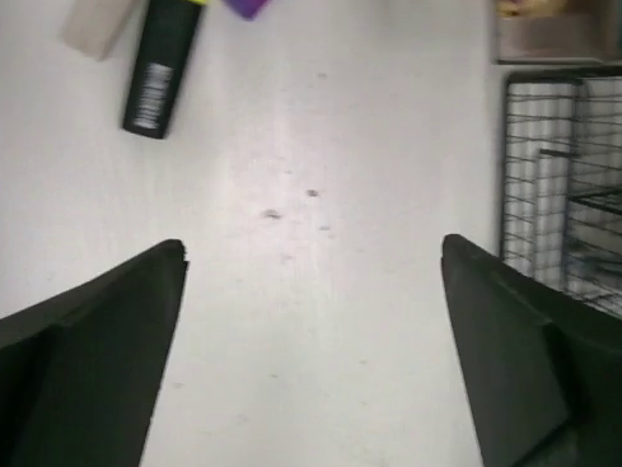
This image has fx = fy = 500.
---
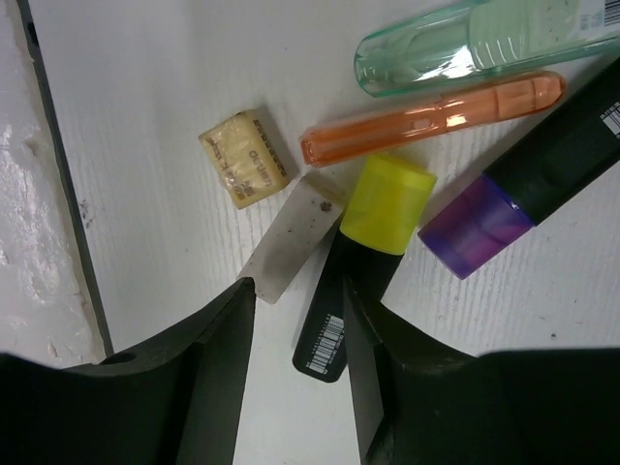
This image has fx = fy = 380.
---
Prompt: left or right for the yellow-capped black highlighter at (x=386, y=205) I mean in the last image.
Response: right

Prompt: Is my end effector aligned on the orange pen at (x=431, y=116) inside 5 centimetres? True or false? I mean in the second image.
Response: false

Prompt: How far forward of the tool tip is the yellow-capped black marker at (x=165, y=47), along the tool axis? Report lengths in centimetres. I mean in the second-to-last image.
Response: Around 13.1 centimetres forward.

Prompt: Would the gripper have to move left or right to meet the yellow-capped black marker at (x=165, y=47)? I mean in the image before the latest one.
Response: Easy: left.

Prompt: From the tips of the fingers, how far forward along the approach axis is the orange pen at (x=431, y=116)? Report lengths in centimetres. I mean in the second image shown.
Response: That'd be 2.5 centimetres.

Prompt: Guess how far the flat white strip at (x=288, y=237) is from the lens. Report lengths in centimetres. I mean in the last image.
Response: About 15.3 centimetres.

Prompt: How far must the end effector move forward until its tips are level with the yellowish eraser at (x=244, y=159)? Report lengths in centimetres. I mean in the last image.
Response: That'd be 3.3 centimetres.

